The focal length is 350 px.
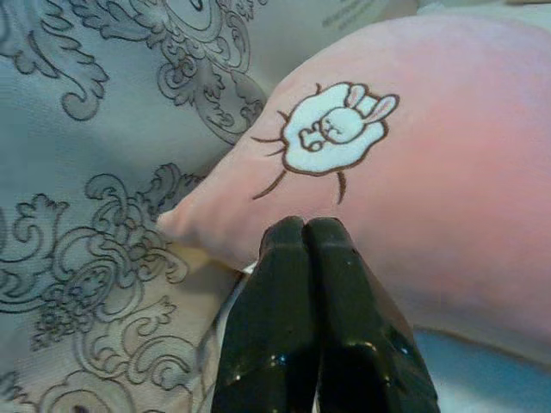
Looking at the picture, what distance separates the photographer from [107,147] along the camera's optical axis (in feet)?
0.823

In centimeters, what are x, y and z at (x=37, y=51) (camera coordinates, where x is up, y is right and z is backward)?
(9.8, -14.9, -21.6)

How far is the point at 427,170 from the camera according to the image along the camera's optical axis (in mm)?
185

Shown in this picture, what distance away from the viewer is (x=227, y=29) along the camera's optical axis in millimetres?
362

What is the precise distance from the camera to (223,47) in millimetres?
356

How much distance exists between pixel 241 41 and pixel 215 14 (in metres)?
0.042

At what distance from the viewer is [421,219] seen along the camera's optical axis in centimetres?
17.7

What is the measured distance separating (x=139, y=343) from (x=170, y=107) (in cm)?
18.5

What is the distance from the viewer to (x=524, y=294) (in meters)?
0.162

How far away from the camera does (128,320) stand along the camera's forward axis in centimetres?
25.6

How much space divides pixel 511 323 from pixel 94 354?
24.9 centimetres

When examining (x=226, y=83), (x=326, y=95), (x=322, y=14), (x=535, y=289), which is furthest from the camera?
(x=322, y=14)

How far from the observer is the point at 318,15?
52.1 cm

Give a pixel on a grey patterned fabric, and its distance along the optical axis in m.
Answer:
(95,172), 0.246 m

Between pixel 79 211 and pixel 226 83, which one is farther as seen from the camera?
pixel 226 83

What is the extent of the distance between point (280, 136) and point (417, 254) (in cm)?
12.0

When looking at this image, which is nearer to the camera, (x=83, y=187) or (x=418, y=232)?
(x=418, y=232)

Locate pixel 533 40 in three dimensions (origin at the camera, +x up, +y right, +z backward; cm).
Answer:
(11.6, 17.3, -24.1)
